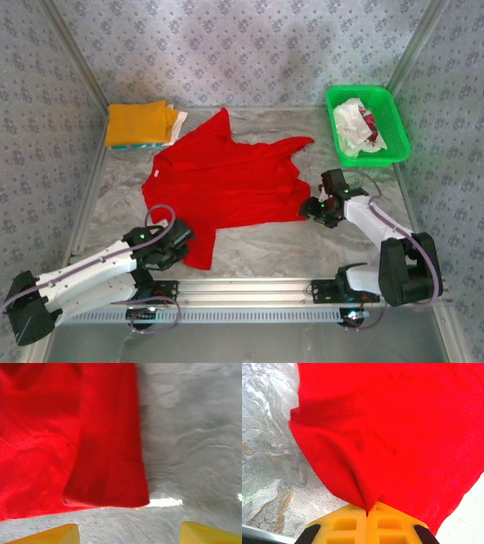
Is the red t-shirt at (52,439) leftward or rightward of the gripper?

Left

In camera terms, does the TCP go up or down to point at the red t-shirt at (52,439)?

Up

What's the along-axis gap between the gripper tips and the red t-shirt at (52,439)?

45mm

